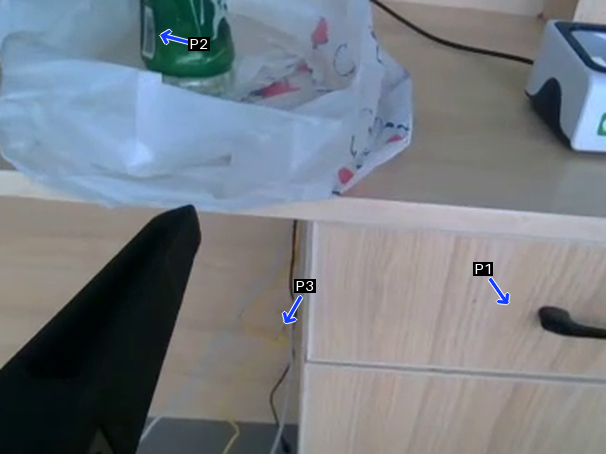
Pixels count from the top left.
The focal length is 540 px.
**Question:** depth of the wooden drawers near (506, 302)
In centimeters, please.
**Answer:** 33.2 cm

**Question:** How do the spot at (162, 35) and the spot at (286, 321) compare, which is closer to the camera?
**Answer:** the spot at (162, 35)

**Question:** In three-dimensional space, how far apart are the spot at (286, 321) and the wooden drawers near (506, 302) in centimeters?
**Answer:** 67.1 cm

